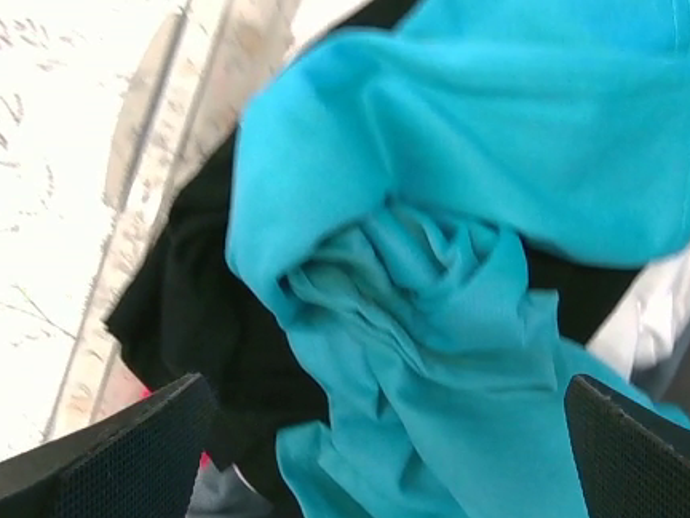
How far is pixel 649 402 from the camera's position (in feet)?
0.825

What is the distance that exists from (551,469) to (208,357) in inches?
5.80

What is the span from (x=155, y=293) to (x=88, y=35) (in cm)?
19.5

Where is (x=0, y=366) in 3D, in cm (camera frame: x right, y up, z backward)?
(-20.0, -6.3, -37.5)

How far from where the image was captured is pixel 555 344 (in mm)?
235

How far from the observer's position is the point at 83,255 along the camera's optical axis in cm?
37.7

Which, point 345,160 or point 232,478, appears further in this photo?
point 232,478

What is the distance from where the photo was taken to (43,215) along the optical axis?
1.247 ft

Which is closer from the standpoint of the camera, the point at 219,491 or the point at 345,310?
the point at 345,310

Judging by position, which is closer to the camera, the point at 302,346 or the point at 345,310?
the point at 345,310

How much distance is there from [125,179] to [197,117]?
0.182 feet

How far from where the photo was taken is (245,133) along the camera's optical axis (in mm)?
218

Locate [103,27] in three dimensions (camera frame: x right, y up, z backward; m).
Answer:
(-0.140, 0.134, -0.386)

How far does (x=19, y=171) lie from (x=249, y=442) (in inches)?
8.57

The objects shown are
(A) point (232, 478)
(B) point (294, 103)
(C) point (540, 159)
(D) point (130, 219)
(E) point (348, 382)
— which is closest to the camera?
(B) point (294, 103)

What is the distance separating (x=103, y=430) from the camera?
0.107 metres

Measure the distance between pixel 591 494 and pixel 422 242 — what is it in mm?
119

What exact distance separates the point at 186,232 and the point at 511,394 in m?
0.149

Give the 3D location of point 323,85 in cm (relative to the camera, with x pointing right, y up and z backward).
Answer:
(-0.7, 5.7, -21.4)

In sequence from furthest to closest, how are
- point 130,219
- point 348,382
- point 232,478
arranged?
point 130,219 > point 232,478 > point 348,382

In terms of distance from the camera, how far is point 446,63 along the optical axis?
0.220m

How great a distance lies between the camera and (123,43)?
1.263 ft

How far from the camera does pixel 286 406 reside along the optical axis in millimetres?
289
